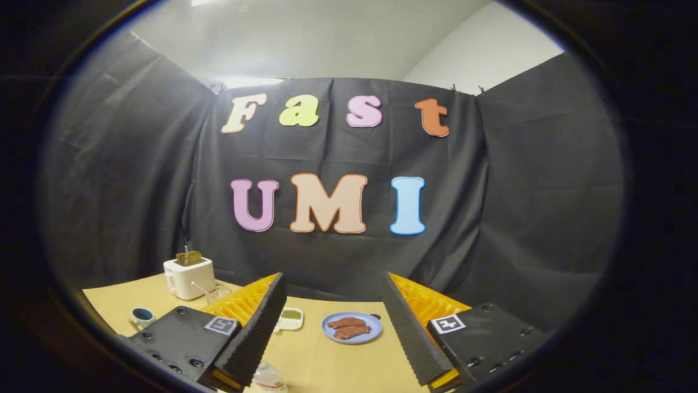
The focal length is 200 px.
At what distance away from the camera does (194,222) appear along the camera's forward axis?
3.413ft

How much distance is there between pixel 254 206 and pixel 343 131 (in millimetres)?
647

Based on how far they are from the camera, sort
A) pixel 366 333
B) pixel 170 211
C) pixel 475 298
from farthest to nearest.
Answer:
pixel 170 211, pixel 475 298, pixel 366 333

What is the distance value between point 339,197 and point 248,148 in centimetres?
64.3

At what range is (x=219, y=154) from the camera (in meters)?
1.064

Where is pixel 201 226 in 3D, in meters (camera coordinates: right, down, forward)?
(-0.958, 0.222, 1.024)

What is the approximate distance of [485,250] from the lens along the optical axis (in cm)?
74.9

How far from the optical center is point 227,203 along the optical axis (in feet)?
3.308

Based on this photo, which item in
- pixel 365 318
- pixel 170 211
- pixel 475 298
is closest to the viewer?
pixel 365 318

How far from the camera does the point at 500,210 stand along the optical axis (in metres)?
0.719

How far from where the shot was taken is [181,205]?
102.8 cm

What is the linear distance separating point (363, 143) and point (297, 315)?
2.980ft

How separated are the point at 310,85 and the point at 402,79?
85.2 cm

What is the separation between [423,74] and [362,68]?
0.521m

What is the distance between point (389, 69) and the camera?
125.5 cm

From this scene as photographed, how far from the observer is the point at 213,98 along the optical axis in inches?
45.55

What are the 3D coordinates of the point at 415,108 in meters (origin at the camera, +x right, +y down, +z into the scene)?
(0.374, -0.558, 0.953)

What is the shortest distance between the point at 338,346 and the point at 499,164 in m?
1.081

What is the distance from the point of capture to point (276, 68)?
1.124 m

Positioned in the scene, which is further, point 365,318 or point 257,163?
point 257,163

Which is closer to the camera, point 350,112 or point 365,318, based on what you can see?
point 365,318

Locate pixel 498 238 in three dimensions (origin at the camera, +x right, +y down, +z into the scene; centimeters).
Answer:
(67.8, 21.6, 69.2)
